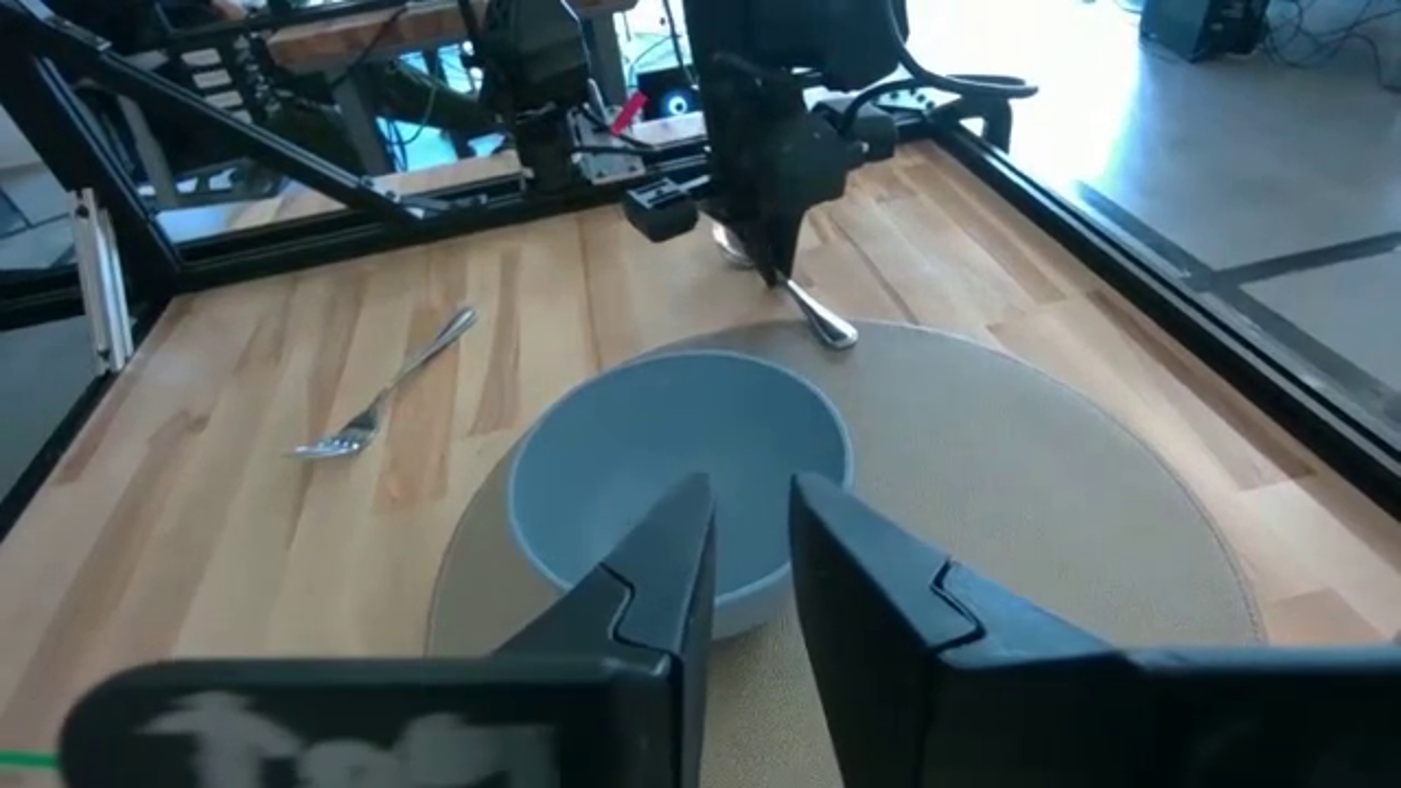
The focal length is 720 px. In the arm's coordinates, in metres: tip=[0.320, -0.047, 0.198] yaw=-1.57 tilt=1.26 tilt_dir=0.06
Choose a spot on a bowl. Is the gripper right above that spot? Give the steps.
Bowl: pixel (708, 412)
Spot straight below the gripper: below the image
Offset right in the image ≈ -0.032 m
Offset up in the image ≈ 0.201 m
Image right, in the arm's axes = (cos(yaw), sin(yaw)) = (cos(-1.57), sin(-1.57)) = (0.001, -1.000)
Image up, in the arm's axes = (-sin(yaw), cos(yaw)) = (1.000, 0.001)
Move = offset right * image right + offset up * image up = -0.032 * (0.001, -1.000) + 0.201 * (1.000, 0.001) = (0.201, 0.032) m
New position = tip + move = (0.320, -0.047) + (0.201, 0.032) = (0.521, -0.015) m
Distance to move = sqrt(0.201^2 + 0.032^2) = 0.204 m
Lined up (within 0.02 m)? 0.204 >= 0.02, so no
